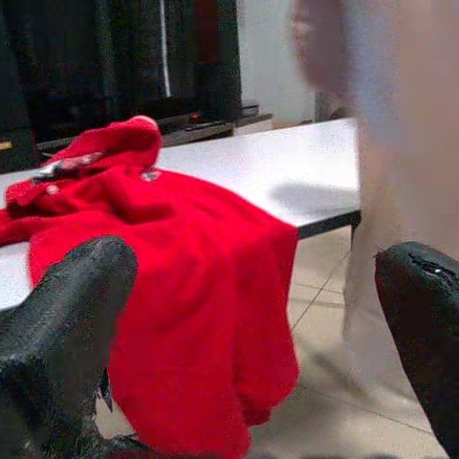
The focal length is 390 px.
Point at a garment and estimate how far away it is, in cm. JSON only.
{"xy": [203, 358], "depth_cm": 32.3}
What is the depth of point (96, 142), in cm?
49.3
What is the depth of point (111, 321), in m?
0.087
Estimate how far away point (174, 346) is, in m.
0.313
